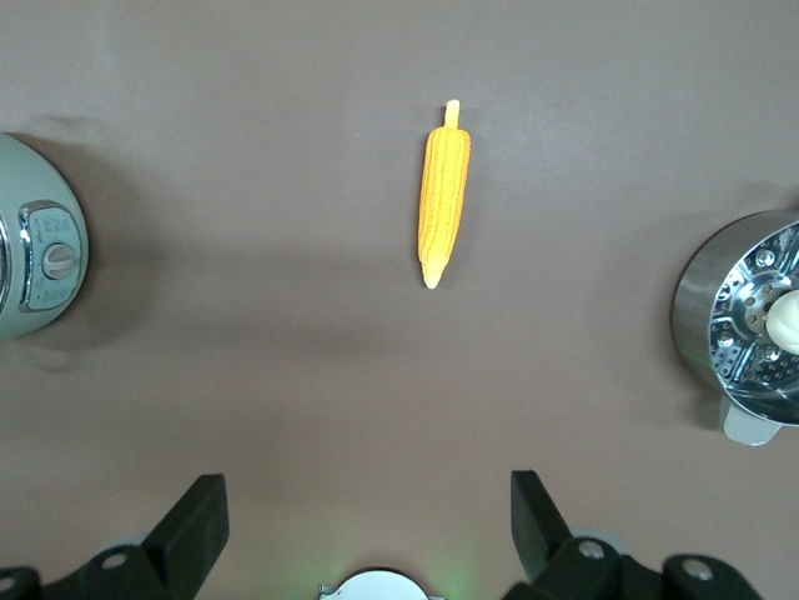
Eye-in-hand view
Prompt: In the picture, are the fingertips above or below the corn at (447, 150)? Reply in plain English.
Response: In the picture, the fingertips are below the corn at (447, 150).

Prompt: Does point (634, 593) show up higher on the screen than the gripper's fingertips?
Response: No.

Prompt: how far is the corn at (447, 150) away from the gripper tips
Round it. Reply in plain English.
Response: The distance separating the corn at (447, 150) from the fingertips is 42 cm.

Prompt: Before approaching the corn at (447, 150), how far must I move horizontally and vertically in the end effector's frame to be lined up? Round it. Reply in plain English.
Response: The in-plane displacement from the gripper axis to the corn at (447, 150) amounts to 6 cm to the right and 18 cm up.

